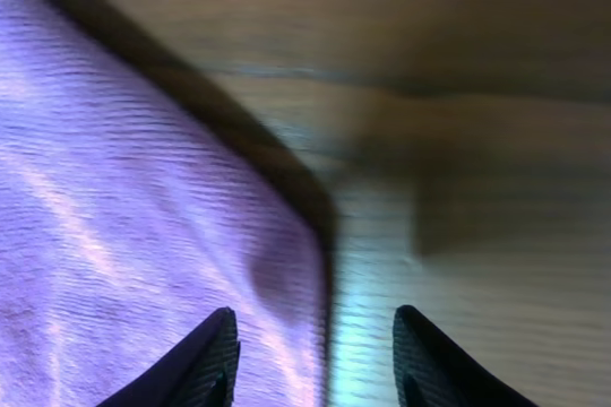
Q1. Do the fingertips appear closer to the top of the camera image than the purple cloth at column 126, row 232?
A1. No.

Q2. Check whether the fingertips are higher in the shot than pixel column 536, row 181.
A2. No.

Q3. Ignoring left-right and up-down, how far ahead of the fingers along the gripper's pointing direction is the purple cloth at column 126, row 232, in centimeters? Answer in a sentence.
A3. Ignoring sideways offset, the purple cloth at column 126, row 232 is ahead of the fingertips along the gripper's axis by 4.3 centimeters.

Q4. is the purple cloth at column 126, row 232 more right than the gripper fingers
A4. No

